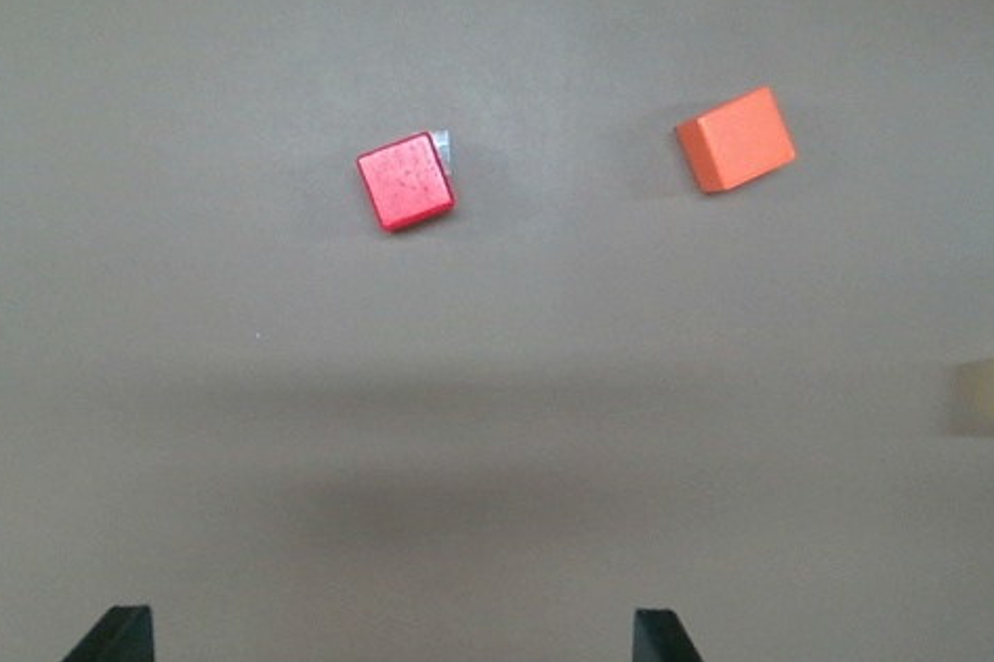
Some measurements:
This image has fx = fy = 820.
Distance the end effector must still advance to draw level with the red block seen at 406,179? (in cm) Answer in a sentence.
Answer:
The remaining forward travel before the fingers are even with the red block seen at 406,179 is 35.7 cm.
